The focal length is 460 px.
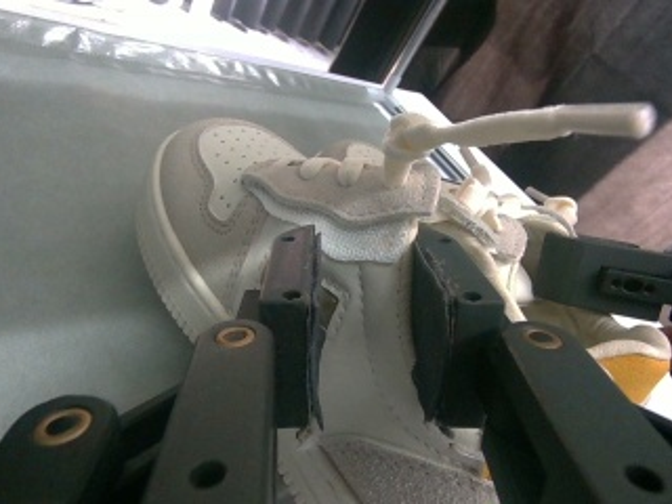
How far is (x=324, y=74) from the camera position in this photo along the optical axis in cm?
39.3

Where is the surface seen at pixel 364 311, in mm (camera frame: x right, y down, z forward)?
(6, 13, 100)

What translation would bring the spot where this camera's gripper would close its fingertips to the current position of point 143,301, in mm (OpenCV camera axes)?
(-73, 10, 45)

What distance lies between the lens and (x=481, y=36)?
51.33 inches

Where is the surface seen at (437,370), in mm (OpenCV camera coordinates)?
(18, 21, 81)

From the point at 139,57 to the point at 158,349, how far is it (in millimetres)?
202

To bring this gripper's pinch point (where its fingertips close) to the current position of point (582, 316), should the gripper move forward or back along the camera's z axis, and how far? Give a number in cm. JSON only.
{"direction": "forward", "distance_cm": 4.8}

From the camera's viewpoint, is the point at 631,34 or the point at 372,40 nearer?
the point at 631,34

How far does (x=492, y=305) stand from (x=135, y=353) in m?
0.116

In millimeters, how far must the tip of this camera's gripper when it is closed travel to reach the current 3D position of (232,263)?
34

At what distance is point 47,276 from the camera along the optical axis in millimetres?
147

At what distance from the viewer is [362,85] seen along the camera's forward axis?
42.6cm

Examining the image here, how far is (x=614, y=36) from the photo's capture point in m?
1.106

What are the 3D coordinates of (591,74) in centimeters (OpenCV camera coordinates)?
(63.5, -44.3, 115.2)

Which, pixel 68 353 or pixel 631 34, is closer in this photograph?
pixel 68 353

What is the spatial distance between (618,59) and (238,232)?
4.253 ft

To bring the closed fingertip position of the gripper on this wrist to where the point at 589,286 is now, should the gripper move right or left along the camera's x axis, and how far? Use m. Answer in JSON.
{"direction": "right", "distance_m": 0.078}

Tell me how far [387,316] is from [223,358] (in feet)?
0.138

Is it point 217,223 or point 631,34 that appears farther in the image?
point 631,34

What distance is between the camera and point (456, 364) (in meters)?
0.078

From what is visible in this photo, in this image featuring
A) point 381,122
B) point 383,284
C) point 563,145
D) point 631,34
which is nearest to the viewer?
point 383,284

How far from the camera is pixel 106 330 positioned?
0.472ft

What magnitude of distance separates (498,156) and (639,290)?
1.279 m

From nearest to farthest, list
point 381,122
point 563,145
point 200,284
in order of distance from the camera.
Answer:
point 200,284, point 381,122, point 563,145

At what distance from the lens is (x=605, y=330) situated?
0.501 ft

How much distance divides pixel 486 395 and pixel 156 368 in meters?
0.107

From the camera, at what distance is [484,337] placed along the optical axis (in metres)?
0.076
